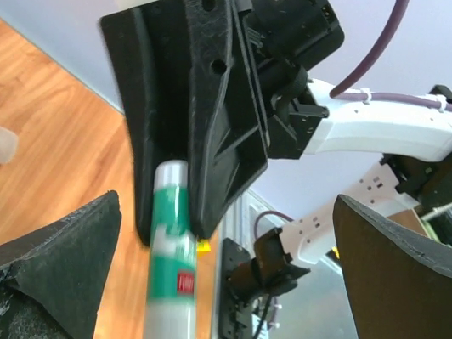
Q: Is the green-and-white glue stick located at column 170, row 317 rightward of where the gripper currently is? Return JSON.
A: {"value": false}
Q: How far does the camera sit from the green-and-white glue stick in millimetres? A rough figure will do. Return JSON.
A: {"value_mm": 130}
